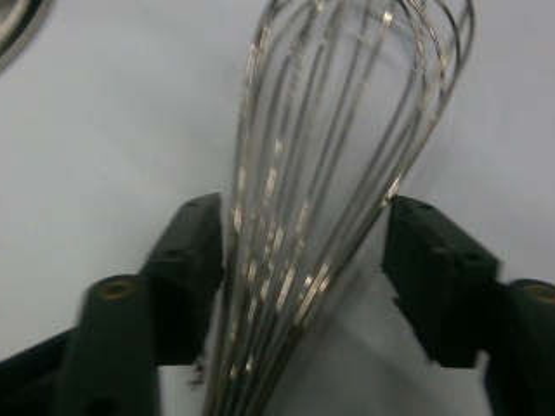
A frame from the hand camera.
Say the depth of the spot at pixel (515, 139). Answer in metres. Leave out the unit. 0.137
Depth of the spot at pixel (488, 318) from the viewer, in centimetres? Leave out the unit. 6.9
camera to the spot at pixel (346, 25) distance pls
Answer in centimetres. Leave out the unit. 14.9
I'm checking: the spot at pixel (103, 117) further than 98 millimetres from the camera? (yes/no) yes
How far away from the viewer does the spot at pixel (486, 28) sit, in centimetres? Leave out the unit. 15.2
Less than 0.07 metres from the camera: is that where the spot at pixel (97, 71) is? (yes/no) no
